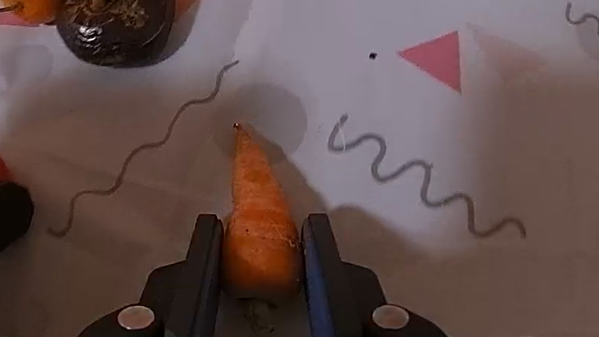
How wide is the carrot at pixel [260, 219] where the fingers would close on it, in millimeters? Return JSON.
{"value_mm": 15}

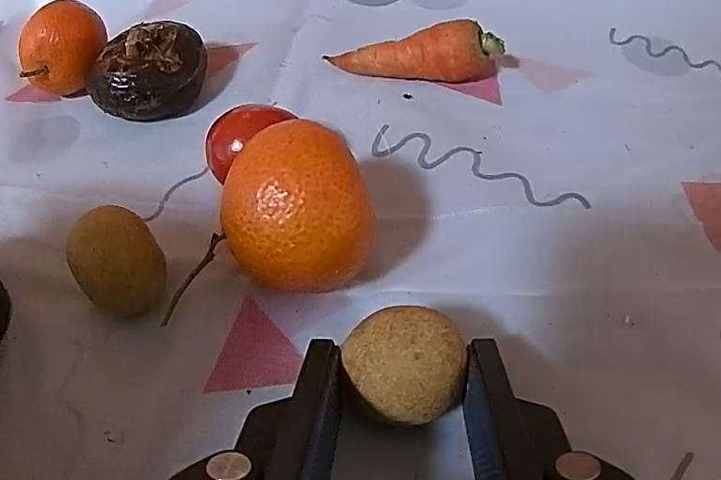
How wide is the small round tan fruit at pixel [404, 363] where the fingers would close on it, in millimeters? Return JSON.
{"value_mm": 24}

